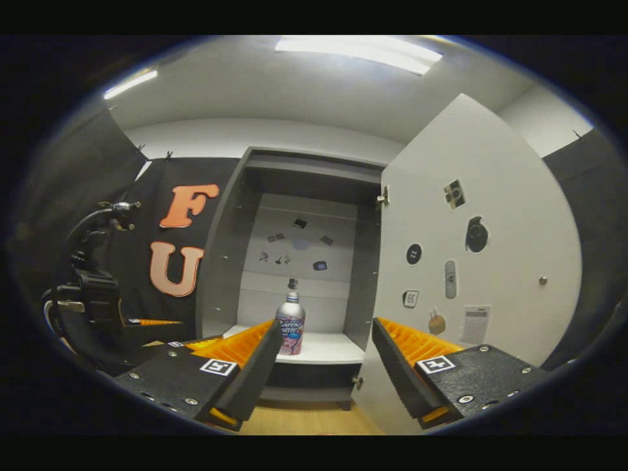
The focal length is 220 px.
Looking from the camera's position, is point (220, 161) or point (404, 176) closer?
point (404, 176)

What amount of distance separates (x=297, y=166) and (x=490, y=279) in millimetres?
521

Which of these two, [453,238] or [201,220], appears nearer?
[453,238]

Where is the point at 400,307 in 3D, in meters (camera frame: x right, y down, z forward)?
(0.154, 0.145, 0.329)

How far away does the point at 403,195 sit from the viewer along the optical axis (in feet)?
1.305

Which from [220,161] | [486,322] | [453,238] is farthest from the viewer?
[220,161]

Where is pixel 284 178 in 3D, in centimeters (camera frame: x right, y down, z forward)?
(-9.0, -19.5, 60.0)

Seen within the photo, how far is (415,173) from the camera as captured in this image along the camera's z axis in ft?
1.187

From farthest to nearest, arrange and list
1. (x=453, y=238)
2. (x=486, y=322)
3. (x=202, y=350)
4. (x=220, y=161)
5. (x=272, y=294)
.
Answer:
(x=220, y=161) > (x=272, y=294) > (x=453, y=238) > (x=486, y=322) > (x=202, y=350)

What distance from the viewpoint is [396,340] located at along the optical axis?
99mm

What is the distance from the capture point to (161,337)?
66.4 centimetres

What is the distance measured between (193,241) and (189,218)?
0.138 m

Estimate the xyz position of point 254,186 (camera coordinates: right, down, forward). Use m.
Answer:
(-0.195, -0.183, 0.647)

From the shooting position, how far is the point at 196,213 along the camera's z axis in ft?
3.039

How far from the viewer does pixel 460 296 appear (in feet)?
0.647

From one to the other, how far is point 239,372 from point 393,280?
0.364 meters

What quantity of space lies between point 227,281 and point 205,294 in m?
0.157

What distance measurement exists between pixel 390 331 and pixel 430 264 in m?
0.208

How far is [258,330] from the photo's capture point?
118 mm

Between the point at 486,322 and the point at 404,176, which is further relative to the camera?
the point at 404,176

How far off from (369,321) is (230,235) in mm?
442

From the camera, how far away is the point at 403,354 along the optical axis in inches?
3.09

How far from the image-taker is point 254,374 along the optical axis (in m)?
0.072
